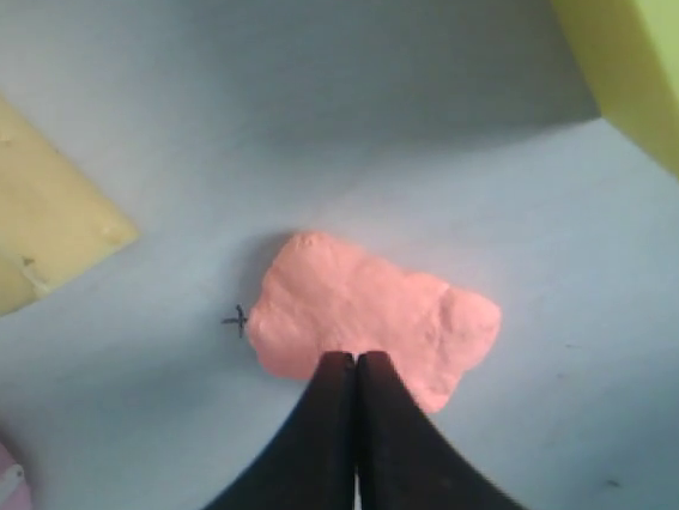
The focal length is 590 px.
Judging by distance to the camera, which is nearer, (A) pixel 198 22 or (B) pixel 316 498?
(B) pixel 316 498

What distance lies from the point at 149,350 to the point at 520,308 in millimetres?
102

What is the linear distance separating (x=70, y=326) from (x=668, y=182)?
15.7 cm

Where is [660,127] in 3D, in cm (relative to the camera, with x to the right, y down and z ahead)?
(4.2, -1.7, 7.7)

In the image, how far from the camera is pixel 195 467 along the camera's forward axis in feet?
0.609

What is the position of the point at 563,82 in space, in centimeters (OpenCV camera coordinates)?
(4.7, -3.6, 12.2)

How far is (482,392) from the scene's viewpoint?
0.515 feet

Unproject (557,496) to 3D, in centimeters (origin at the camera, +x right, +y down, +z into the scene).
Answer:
(6.0, 6.7, 16.6)

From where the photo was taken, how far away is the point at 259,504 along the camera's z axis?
0.224 feet

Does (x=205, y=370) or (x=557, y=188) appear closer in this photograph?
(x=557, y=188)

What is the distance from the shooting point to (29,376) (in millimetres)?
180

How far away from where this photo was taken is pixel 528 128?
0.127 meters

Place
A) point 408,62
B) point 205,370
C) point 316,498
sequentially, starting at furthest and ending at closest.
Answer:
point 205,370 > point 408,62 > point 316,498

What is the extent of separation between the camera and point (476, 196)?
0.443 ft

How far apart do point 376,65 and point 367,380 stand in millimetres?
67

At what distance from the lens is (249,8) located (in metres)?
0.125

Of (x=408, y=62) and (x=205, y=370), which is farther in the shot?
(x=205, y=370)

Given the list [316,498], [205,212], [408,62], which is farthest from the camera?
[205,212]

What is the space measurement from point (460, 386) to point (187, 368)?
0.250 feet

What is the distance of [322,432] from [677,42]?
2.61 inches

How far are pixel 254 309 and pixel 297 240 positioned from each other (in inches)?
0.89

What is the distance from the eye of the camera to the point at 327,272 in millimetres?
136

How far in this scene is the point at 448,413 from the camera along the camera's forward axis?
16.1cm
